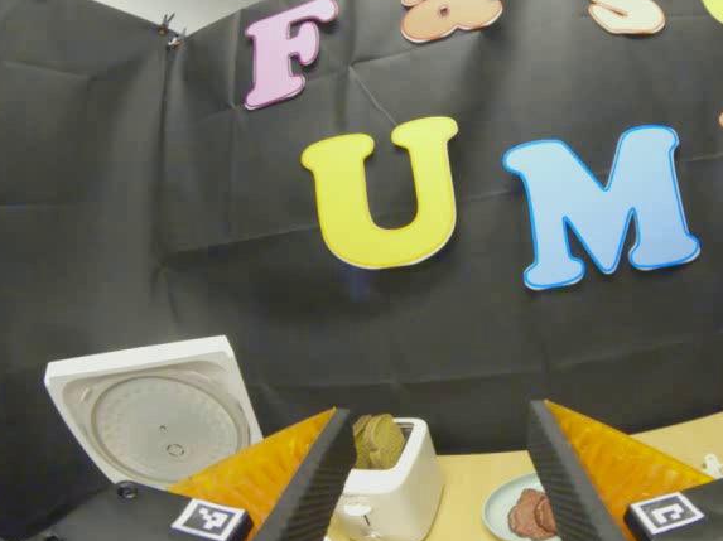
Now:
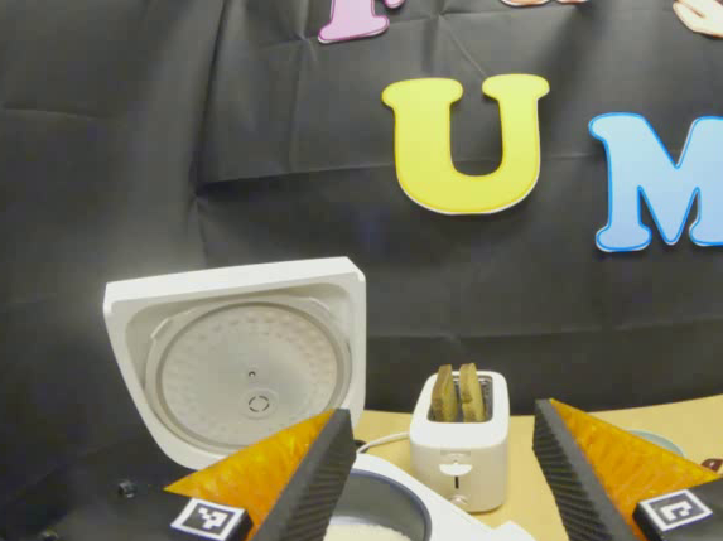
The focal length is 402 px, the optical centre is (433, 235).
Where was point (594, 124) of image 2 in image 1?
[509, 157]
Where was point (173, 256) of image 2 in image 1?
[146, 325]
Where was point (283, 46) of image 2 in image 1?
[217, 115]
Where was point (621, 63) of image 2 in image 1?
[536, 85]
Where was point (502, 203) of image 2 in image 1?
[424, 253]
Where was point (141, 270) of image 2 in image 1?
[120, 336]
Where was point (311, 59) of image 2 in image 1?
[240, 128]
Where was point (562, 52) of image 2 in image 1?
[473, 84]
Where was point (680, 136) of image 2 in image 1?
[608, 154]
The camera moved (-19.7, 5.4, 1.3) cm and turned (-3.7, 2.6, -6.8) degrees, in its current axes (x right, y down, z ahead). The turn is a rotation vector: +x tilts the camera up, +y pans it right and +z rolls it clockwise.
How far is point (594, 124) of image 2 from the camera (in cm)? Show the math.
Same point in image 1: (509, 157)
Lens distortion: too large to triangulate
Depth by eye ≈ 76.9 cm
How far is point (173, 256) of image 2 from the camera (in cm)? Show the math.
Same point in image 1: (146, 325)
Lens distortion: too large to triangulate
Depth by eye ≈ 80.1 cm
